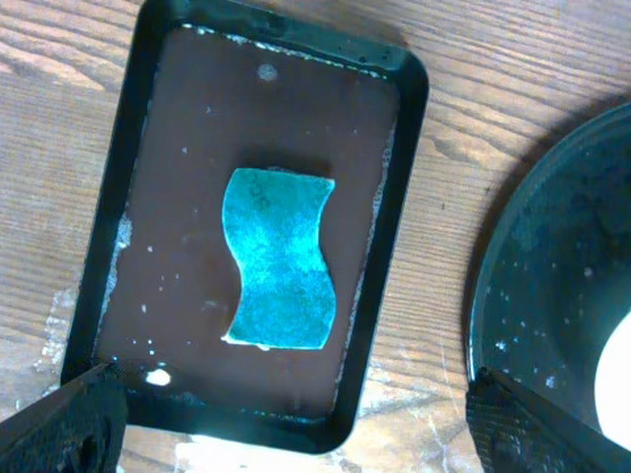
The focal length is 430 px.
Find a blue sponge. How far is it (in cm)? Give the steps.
Location: (279, 258)
Endpoints: (277, 169), (279, 348)
Apparent span = sqrt((279 - 277)^2 + (348 - 169)^2) = 179 px
Physical span ≈ 12.6 cm
Depth = focal length * physical span / apparent span = 430 * 12.6 / 179 = 30.3 cm
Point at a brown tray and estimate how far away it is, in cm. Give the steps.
Location: (189, 145)
Endpoints: (100, 195), (390, 258)
Apparent span = sqrt((390 - 100)^2 + (258 - 195)^2) = 297 px
Physical span ≈ 19.7 cm
Depth = focal length * physical span / apparent span = 430 * 19.7 / 297 = 28.5 cm
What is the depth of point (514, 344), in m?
0.325
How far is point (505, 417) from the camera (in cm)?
8.0
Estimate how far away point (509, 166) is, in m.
0.330
